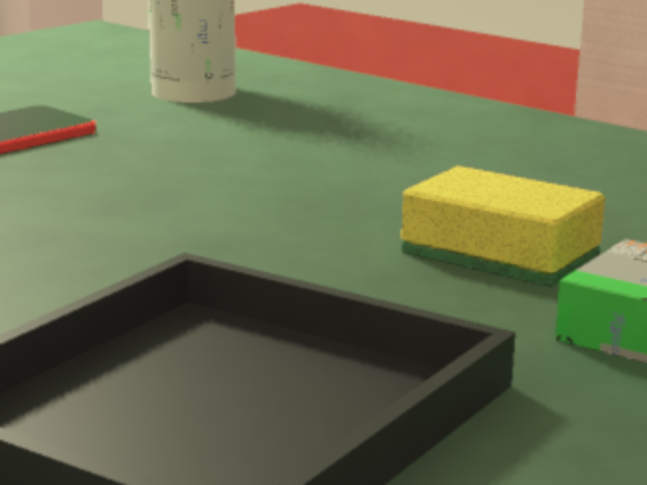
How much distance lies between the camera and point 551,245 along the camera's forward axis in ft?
2.283

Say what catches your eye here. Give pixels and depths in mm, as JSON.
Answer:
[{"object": "tray", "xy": [198, 411], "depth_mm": 559}]

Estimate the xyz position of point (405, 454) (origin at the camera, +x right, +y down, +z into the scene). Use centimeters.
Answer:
(3.0, 7.7, 52.0)

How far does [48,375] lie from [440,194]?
238mm

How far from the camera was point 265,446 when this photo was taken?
0.531 m

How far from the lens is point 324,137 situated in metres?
0.966

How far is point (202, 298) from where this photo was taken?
665 millimetres

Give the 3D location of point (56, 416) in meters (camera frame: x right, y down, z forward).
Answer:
(-0.104, 0.068, 0.552)

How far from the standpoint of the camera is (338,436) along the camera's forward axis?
1.772 feet

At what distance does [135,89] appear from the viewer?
1093 millimetres

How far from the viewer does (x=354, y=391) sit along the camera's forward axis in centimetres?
57.9

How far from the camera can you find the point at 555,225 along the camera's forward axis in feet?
2.271
